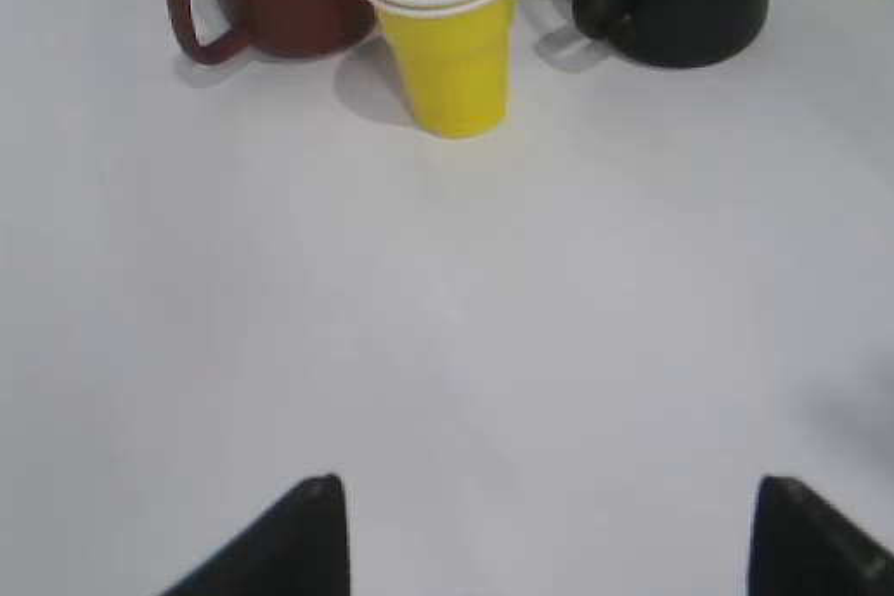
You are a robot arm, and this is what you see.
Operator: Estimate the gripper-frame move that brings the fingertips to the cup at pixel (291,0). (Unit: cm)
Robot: left by 12.1, up by 6.6, forward by 35.3
